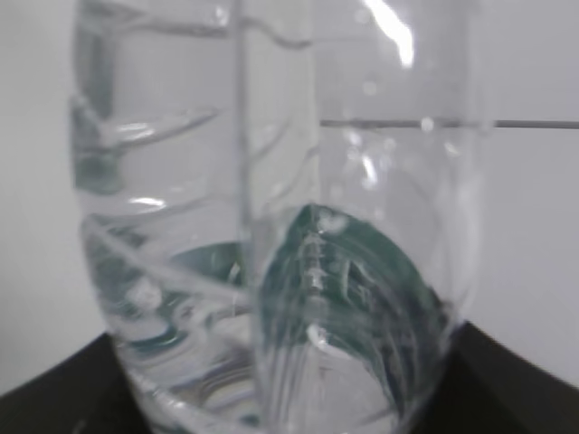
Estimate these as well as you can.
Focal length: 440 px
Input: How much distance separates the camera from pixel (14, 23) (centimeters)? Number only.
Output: 26.2
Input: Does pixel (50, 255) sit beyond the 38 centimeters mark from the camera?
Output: Nope
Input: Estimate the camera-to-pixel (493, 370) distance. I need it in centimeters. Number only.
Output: 7.3
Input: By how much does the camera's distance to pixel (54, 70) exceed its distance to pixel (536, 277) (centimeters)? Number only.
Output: 6.1
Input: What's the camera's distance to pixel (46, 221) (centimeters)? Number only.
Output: 28.8
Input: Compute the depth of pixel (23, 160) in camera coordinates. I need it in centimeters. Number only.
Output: 26.8
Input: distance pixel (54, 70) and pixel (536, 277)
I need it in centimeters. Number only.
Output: 32.2
